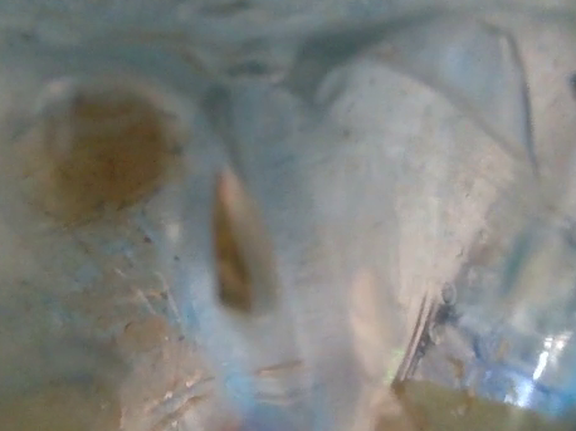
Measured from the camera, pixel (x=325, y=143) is 0.102 metres away.
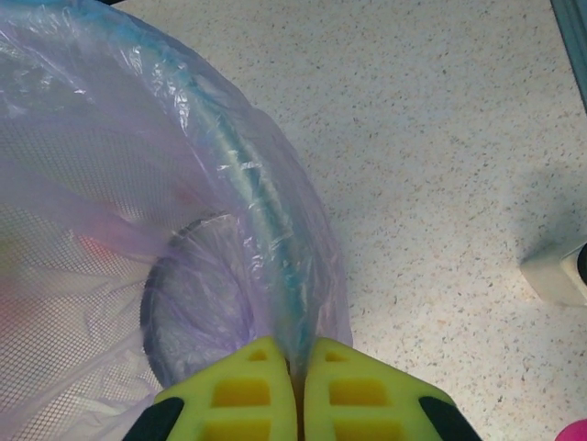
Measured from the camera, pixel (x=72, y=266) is 0.232 metres away.
